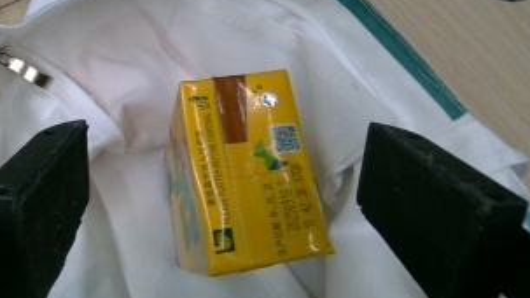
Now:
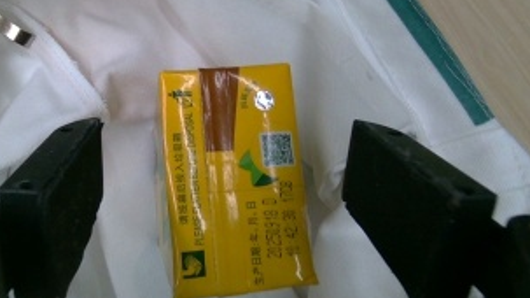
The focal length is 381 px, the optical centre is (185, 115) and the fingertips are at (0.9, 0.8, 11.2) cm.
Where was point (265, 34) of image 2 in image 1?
[259, 61]
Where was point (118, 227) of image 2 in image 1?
[136, 252]
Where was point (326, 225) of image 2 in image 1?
[334, 226]
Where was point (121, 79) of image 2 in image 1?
[134, 109]
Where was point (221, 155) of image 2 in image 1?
[237, 146]
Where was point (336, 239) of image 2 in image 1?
[346, 239]
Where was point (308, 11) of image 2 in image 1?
[295, 38]
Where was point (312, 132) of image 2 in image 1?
[311, 142]
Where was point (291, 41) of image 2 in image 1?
[282, 64]
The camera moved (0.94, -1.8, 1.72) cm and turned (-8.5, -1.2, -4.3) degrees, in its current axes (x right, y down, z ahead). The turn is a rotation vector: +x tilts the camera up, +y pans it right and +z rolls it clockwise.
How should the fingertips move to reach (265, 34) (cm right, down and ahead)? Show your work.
Match in image 1: (259, 61)
Lens distortion: small
Corrected for the turn = (259, 61) rotated by (8.5, 1.2, 4.3) degrees = (276, 8)
Disparity in y = 8 - 34 = -26 px
Pixels from centre = 8 - 115 = -107 px
Depth = (focal length × move down - pixels from centre × move ahead) / disparity = (381 × (-1.8) - (-107) × 1.72) / (-26) = (-685.8 - (-184.04)) / (-26) = -501.76 / (-26) = 19.3 cm
Right of the camera = (x - centre x) × depth / focal length = (265 - 185) × 19.3 / 381 = 4.1 cm
Down from the camera = (y - centre y) × depth / focal length = (34 - 115) × 19.3 / 381 = -4.1 cm
Offset = (right, down, depth) - fingertips = (4.1, -4.1, 19.3) - (0.9, 0.8, 11.2) = (3.2, -4.9, 8.1) cm
Would the fingertips close on that exact spot? no
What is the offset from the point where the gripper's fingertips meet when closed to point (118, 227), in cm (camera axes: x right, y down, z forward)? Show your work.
Match in image 1: (136, 252)
Lens distortion: small
Corrected for the turn = (136, 252) rotated by (8.5, 1.2, 4.3) degrees = (138, 187)
Disparity in y = 187 - 227 = -40 px
Pixels from centre = 187 - 115 = 72 px
Depth = (focal length × move down - pixels from centre × move ahead) / disparity = (381 × (-1.8) - 72 × 1.72) / (-40) = (-685.8 - 123.84) / (-40) = -809.64 / (-40) = 20.2 cm
Right of the camera = (x - centre x) × depth / focal length = (118 - 185) × 20.2 / 381 = -3.6 cm
Down from the camera = (y - centre y) × depth / focal length = (227 - 115) × 20.2 / 381 = 5.9 cm
Offset = (right, down, depth) - fingertips = (-3.6, 5.9, 20.2) - (0.9, 0.8, 11.2) = (-4.5, 5.1, 9.0) cm
Would the fingertips close on that exact spot? no
